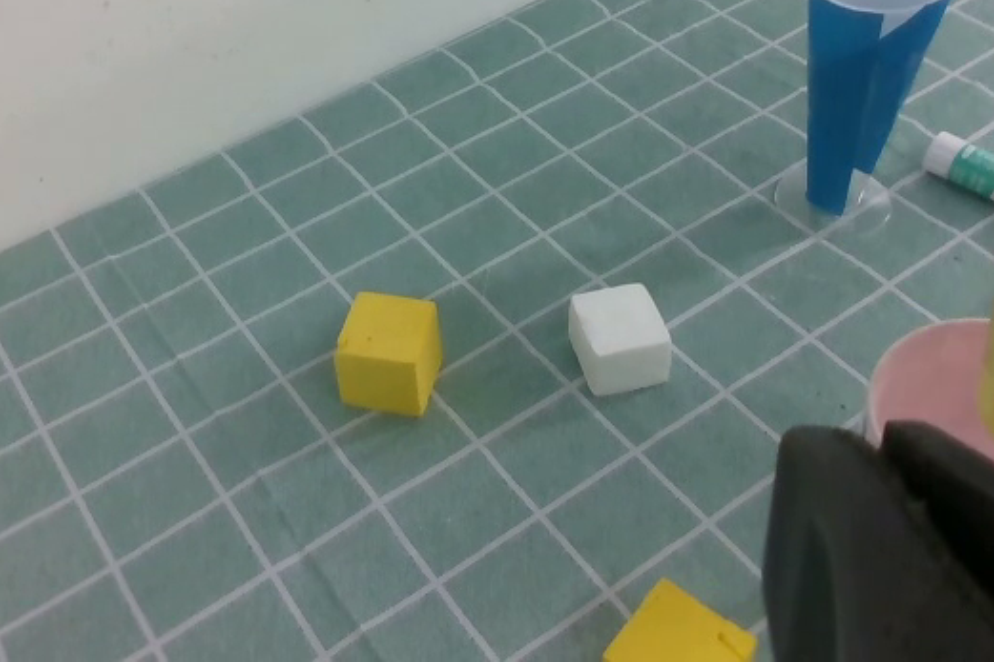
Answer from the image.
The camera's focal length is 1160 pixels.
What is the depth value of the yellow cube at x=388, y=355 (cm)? 47.5 centimetres
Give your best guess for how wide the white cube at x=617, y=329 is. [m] 0.038 metres
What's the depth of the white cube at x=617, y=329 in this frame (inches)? 18.9 inches
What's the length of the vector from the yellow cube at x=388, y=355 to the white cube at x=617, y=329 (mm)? 95 millimetres
